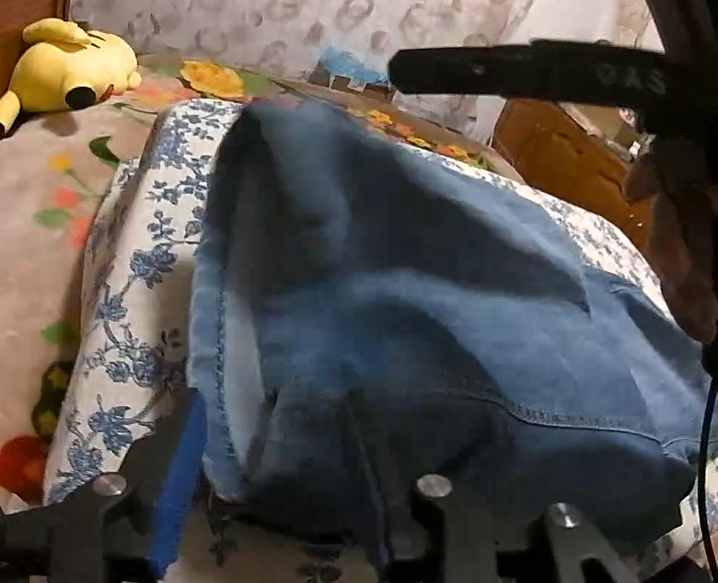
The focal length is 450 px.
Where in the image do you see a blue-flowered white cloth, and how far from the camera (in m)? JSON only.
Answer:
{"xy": [140, 272], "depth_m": 0.215}

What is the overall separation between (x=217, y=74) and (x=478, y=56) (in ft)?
4.188

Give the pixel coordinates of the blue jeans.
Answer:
[429,316]

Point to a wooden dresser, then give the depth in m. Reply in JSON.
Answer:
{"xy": [559, 149], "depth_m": 1.860}

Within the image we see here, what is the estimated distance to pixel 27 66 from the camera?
24.36 inches

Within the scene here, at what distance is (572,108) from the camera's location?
1806mm

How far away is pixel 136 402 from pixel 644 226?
1728 mm

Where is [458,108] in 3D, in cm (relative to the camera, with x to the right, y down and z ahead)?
(54.9, -93.8, 216.9)

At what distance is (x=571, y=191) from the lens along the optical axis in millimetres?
1788

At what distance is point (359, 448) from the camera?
95 millimetres

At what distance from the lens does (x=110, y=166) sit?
1.986 feet

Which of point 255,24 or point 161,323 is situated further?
point 255,24

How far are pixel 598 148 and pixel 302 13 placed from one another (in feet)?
4.629

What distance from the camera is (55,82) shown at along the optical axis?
639 millimetres

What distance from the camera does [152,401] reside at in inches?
6.65

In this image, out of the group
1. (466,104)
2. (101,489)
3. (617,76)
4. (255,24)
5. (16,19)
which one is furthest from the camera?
(466,104)

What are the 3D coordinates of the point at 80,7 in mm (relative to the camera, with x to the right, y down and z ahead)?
(-1168, -1303, 1417)

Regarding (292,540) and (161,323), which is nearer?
(292,540)

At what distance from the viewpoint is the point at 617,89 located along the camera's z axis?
0.113 meters

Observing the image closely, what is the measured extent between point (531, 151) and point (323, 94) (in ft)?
3.931
